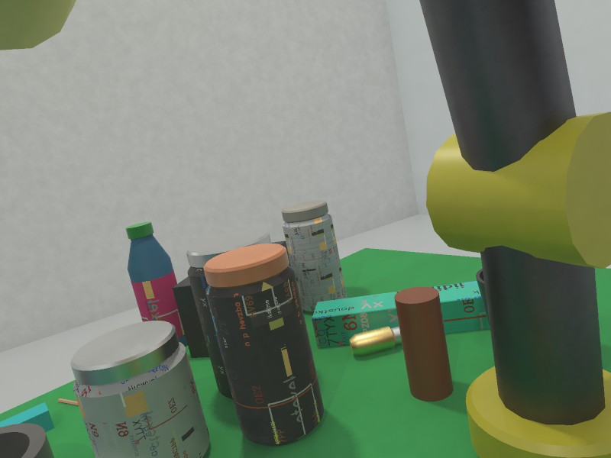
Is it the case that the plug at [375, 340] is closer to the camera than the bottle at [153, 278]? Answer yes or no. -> yes
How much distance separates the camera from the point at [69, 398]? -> Roughly 502mm.
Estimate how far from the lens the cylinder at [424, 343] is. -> It's roughly 360mm from the lens.
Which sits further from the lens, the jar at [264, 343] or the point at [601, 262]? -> The jar at [264, 343] is further.
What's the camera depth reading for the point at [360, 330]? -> Roughly 486mm from the viewpoint.
